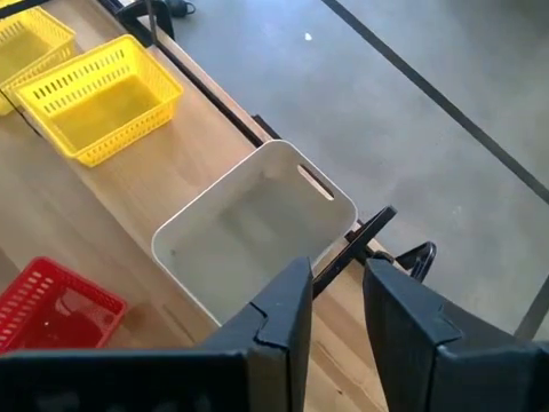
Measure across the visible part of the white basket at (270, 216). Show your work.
True size ~ 21.3 cm
Edges: (184, 288), (324, 175)
Size in the image = sqrt((324 - 184)**2 + (288 - 175)**2) = 180 px
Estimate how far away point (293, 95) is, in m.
1.51
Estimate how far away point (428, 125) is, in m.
1.60
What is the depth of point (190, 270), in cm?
44.4
